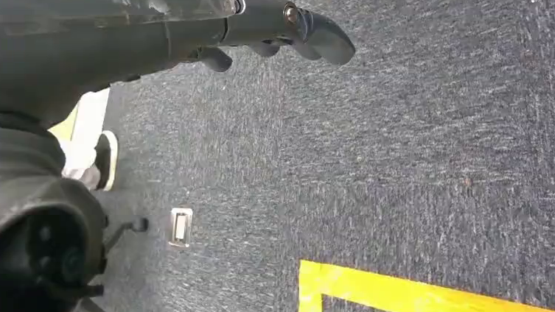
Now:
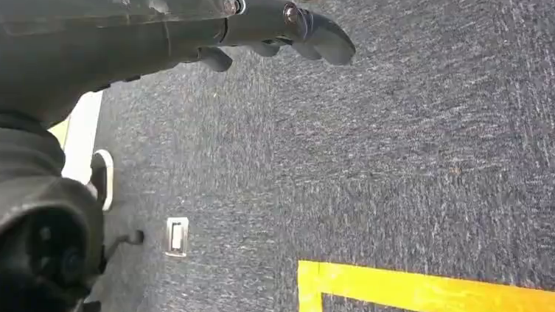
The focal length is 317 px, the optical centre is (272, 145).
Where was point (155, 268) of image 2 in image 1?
[158, 257]
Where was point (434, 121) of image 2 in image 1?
[447, 129]
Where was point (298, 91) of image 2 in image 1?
[309, 89]
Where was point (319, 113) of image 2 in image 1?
[329, 113]
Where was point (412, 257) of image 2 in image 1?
[415, 266]
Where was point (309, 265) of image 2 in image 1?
[311, 265]
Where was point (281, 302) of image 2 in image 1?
[281, 299]
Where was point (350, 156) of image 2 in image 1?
[358, 159]
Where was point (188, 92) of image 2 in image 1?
[197, 83]
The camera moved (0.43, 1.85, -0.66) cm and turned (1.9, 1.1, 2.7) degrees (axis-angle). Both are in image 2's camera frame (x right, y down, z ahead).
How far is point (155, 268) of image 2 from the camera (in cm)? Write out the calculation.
Match in image 1: (158, 257)
Lens distortion: small
With the camera's turn undone = (158, 257) rotated by (-1.9, -1.1, -2.7) degrees = (155, 275)
Disparity in y = 275 - 268 = 7 px, too small to triangulate
Depth by eye ≈ 106.3 cm
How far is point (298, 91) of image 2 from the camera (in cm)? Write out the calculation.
Match in image 1: (309, 89)
Lens distortion: small
With the camera's turn undone = (309, 89) rotated by (-1.9, -1.1, -2.7) degrees = (300, 98)
Disparity in y = 98 - 91 = 7 px, too small to triangulate
Depth by eye ≈ 76.4 cm
